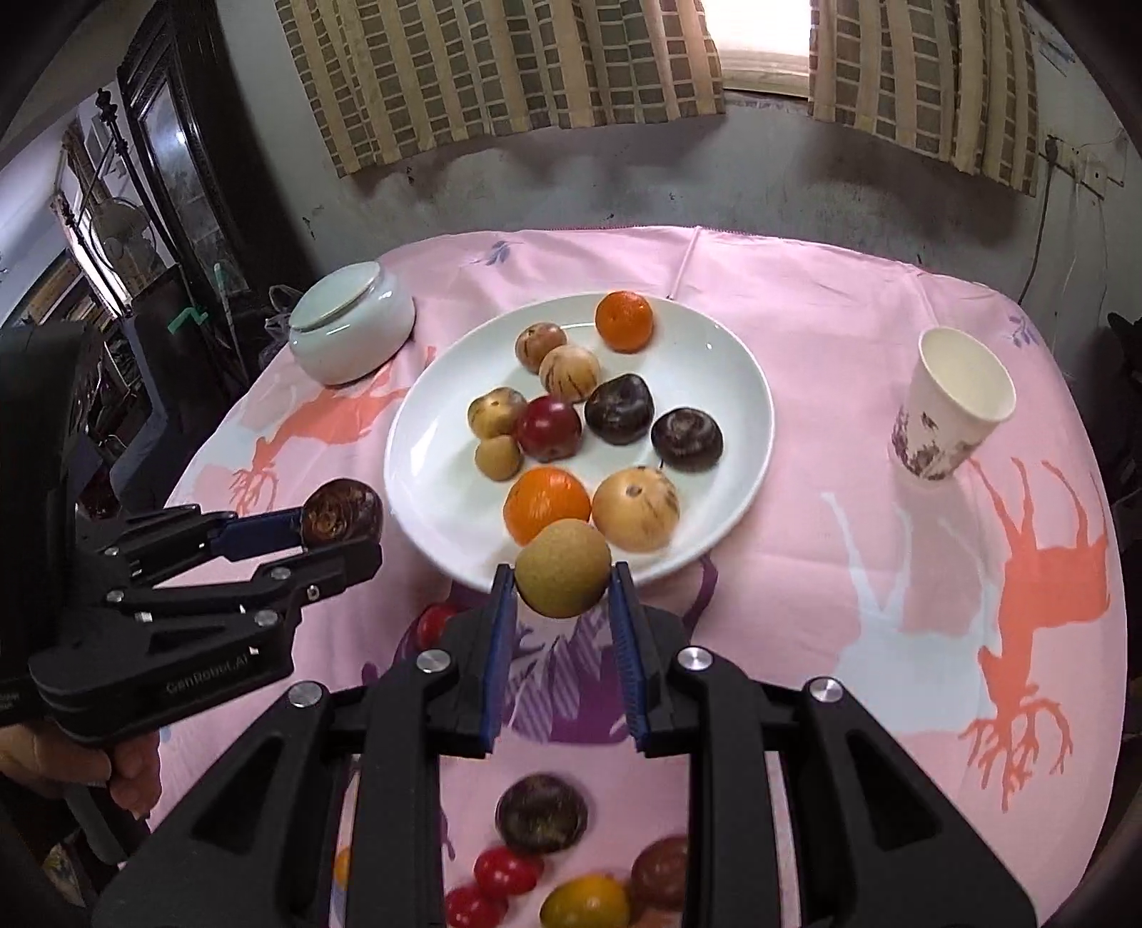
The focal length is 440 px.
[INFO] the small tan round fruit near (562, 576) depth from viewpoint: 10.8 cm
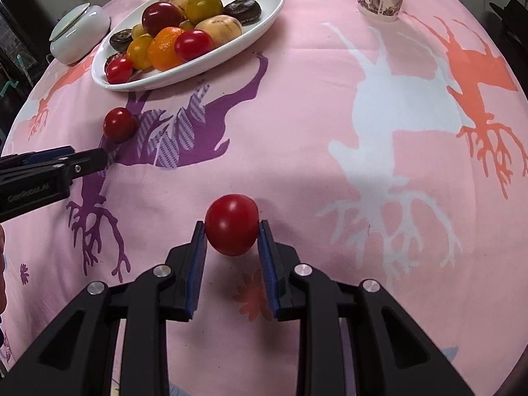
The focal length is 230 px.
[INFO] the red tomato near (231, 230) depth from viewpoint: 10.8 cm
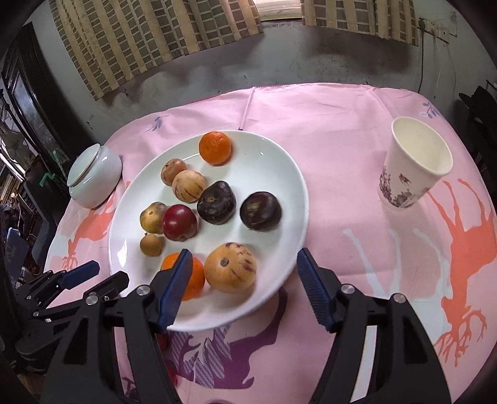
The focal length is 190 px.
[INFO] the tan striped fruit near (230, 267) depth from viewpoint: 14.7 cm
